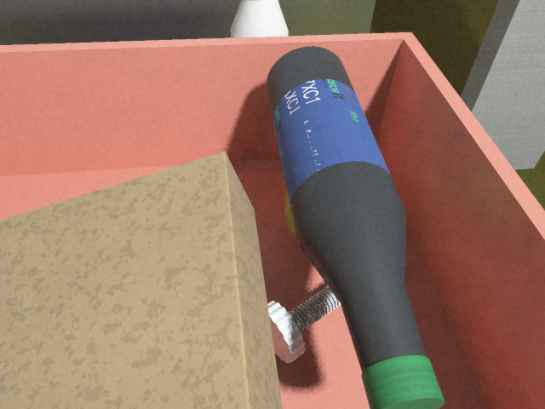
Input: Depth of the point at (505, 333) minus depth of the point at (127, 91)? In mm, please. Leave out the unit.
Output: -103
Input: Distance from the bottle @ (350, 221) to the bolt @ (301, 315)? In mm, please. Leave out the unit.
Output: 96
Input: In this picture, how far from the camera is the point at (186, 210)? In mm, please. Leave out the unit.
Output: 193
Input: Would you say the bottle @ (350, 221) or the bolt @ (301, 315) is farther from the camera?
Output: bolt
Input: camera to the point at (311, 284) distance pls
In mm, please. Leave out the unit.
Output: 330
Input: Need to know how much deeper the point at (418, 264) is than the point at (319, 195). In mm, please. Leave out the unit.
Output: 119
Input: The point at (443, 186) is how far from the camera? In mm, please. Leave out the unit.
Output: 306
